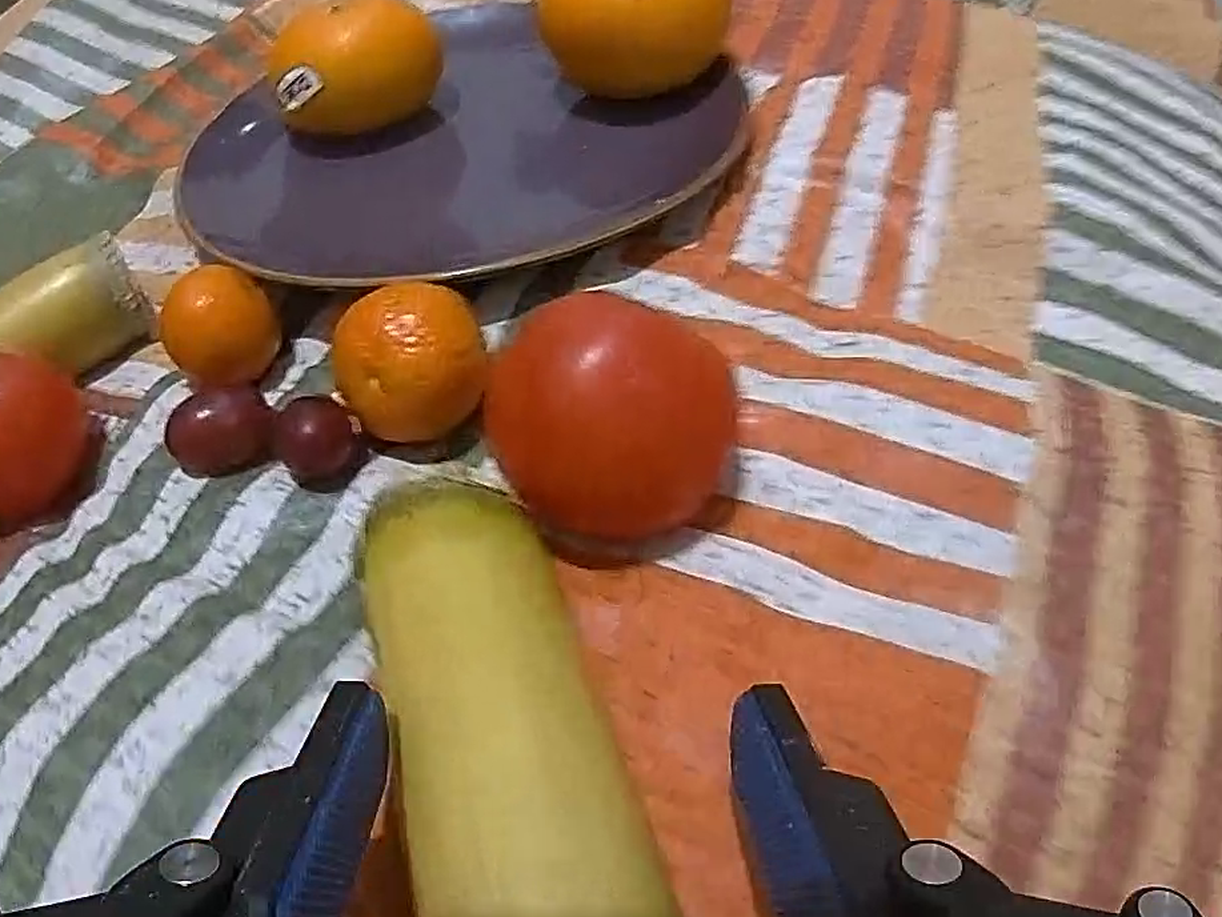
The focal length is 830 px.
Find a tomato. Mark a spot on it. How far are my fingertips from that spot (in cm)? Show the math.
Where the fingertips would meet: at (561, 735), depth ≈ 12.9 cm
Tomato: at (611, 413), depth ≈ 14.9 cm
Forward = object depth - fingertip depth = 14.9 - 12.9 = 2.0 cm
Right of the fingertips ≈ 0.9 cm
Down from the fingertips ≈ -5.3 cm
Total distance = sqrt(forward^2 + right^2 + down^2) = sqrt(2.0^2 + 0.9^2 + (-5.3)^2) = 5.7 cm
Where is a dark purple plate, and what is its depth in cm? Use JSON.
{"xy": [513, 167], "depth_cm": 25.0}
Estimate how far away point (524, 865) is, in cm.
10.8
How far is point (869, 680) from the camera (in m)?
0.151
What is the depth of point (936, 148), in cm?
23.1
